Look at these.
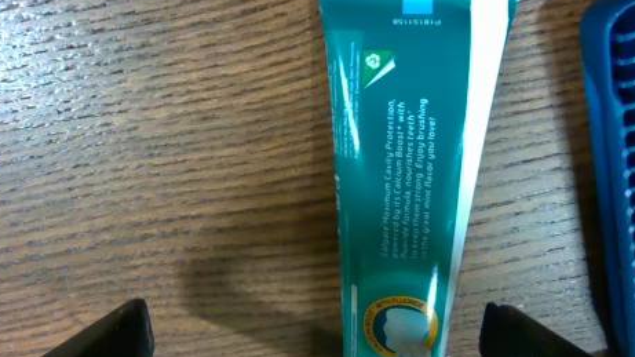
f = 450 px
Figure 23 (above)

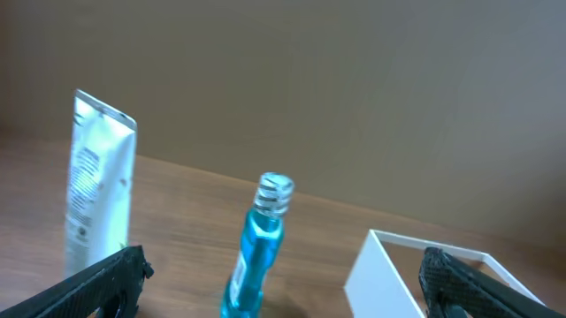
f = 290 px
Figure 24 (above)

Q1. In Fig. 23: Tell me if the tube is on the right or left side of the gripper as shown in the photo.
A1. Right.

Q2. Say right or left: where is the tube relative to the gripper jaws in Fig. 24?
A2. Left.

